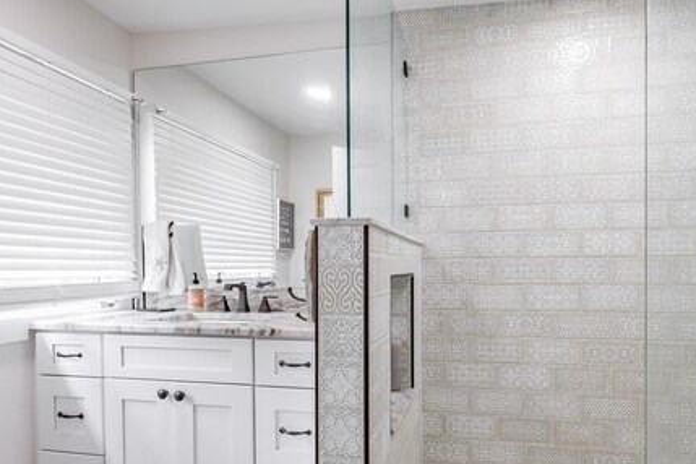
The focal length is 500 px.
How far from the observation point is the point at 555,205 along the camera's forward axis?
206cm

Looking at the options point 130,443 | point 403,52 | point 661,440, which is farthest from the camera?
point 403,52

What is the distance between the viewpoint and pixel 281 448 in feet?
5.53

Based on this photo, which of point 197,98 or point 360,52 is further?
point 197,98

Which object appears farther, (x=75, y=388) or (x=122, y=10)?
(x=122, y=10)

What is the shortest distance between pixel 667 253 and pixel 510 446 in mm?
1197

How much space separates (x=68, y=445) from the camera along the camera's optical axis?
196 centimetres

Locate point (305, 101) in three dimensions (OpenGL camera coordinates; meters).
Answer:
(-0.17, 0.56, -2.27)

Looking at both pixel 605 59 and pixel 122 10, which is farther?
pixel 122 10

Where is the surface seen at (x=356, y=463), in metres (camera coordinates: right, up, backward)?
(0.02, -0.55, -1.17)

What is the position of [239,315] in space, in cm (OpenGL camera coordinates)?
(-47, -38, -228)

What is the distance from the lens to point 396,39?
2.06m

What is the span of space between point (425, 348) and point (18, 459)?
1622 millimetres

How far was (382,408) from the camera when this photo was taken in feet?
4.32

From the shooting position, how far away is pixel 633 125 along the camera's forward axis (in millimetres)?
1973

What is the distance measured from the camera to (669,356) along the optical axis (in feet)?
3.99

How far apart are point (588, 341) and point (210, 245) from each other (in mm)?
1731

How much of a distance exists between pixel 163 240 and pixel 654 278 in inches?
82.0

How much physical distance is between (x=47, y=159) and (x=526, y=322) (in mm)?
2075

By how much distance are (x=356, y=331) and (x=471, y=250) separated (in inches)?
44.1

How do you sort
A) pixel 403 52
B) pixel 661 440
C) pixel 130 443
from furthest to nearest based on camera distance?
pixel 403 52
pixel 130 443
pixel 661 440

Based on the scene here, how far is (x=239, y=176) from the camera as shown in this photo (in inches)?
93.5

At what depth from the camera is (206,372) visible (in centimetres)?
180
